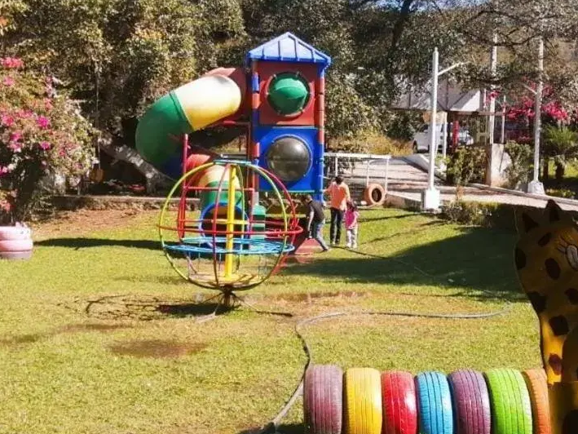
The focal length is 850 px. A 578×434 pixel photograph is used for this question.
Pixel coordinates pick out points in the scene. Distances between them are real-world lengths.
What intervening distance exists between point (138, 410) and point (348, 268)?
847 centimetres

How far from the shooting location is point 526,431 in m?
4.94

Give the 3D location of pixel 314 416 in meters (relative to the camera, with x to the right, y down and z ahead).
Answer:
(0.15, 1.18, 5.04)

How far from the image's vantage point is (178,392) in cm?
634

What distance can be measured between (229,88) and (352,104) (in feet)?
26.4

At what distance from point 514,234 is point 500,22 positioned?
12.1 metres

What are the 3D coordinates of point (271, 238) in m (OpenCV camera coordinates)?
(-0.28, 0.34, 13.33)

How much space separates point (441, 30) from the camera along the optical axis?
25.2m

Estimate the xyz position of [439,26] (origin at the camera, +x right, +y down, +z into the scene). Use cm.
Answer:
(447, -567, 2540)

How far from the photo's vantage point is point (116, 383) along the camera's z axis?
21.6 feet

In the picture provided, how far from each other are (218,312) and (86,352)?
8.26 ft

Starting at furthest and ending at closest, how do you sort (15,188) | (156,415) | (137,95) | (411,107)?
(411,107)
(137,95)
(15,188)
(156,415)

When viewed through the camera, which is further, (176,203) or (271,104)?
(176,203)

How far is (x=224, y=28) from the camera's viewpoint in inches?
936

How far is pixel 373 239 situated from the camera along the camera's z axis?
18.0 meters

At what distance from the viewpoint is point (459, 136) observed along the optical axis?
128 ft

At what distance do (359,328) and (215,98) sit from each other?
7845mm

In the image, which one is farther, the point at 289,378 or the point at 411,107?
the point at 411,107

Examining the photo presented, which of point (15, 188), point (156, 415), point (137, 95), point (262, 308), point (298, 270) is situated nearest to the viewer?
point (156, 415)

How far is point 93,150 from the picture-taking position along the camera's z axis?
1953 centimetres

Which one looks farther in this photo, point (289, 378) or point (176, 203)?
point (176, 203)

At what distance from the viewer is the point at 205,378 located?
6.78 m

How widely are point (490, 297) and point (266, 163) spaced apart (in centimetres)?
613
